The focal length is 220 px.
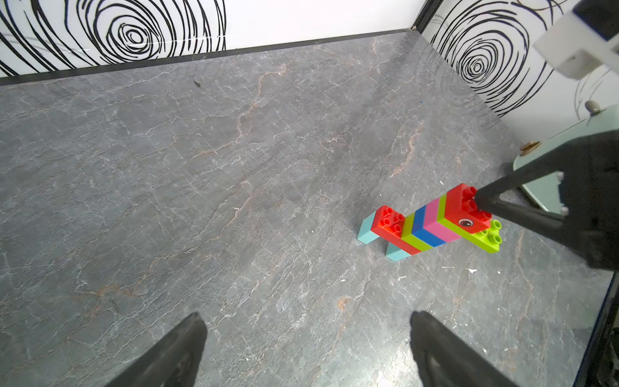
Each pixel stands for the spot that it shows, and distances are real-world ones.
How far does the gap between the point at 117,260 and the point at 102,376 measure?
96 mm

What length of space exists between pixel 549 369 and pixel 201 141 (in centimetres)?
58.8

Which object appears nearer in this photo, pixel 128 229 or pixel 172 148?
pixel 128 229

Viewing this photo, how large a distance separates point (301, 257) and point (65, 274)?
242 millimetres

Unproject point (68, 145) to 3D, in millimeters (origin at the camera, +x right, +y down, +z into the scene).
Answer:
(-294, -55, 265)

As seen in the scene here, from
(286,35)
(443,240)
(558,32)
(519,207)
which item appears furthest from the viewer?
(286,35)

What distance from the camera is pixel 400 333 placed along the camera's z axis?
279 mm

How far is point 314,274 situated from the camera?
0.924 feet

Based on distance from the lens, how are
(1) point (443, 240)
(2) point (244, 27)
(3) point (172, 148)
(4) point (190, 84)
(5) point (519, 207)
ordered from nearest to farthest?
(5) point (519, 207), (1) point (443, 240), (3) point (172, 148), (4) point (190, 84), (2) point (244, 27)

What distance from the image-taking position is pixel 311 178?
34.2 cm

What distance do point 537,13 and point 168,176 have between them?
2.725 ft

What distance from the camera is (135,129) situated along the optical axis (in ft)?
0.975

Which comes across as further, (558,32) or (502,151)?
(502,151)

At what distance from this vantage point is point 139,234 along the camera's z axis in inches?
9.70

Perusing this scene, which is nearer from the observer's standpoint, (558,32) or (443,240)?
(558,32)

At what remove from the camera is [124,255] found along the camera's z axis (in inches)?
9.24

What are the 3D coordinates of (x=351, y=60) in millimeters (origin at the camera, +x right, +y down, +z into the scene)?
(97, -286, 508)

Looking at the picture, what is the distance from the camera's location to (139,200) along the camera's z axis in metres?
0.261

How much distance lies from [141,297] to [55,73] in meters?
0.333

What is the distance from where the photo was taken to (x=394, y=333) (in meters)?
0.278

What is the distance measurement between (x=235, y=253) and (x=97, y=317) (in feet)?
0.446

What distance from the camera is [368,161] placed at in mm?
390

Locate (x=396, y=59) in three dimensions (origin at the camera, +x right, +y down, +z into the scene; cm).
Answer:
(22.1, -31.8, 56.5)
